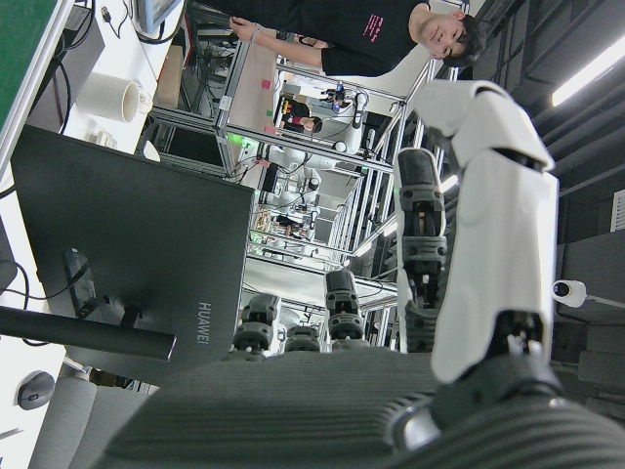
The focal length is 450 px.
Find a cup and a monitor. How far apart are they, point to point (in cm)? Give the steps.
Cup: at (109, 97), depth ≈ 87.7 cm
Monitor: at (157, 229), depth ≈ 60.5 cm
Gap across the image ≈ 32.1 cm
Depth gap = 87.7 - 60.5 = 27.2 cm
Distance = sqrt(gap across the image^2 + depth gap^2) = sqrt(32.1^2 + 27.2^2) = 42.1 cm
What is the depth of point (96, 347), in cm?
64.5
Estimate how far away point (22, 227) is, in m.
0.783
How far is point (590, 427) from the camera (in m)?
0.083
